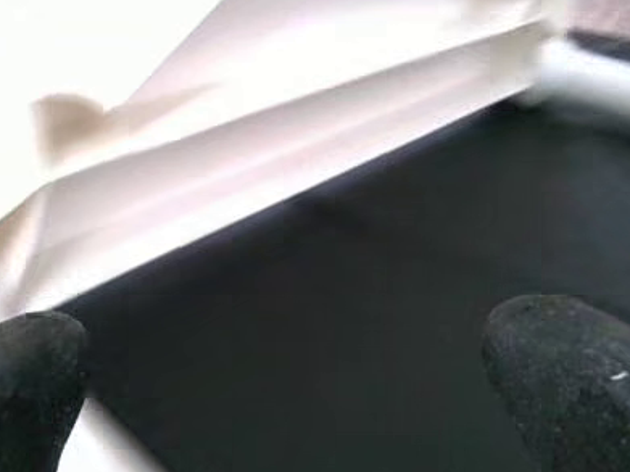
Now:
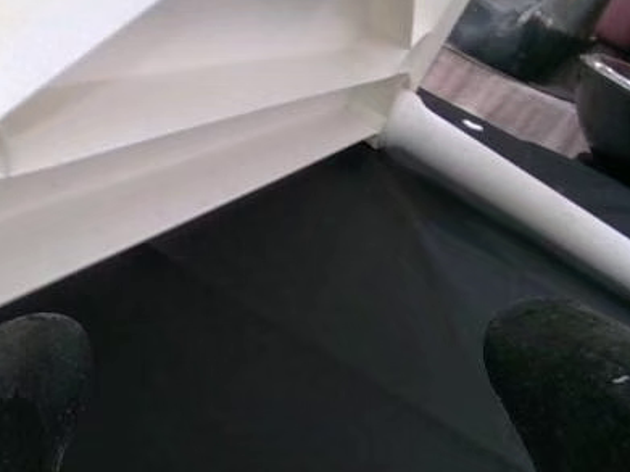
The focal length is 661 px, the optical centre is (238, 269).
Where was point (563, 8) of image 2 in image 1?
out of view
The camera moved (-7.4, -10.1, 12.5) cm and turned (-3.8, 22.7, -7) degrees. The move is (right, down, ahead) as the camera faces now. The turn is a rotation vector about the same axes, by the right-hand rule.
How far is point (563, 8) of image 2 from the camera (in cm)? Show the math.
Same point in image 1: out of view, so can't triangulate
Depth ≈ 105.4 cm
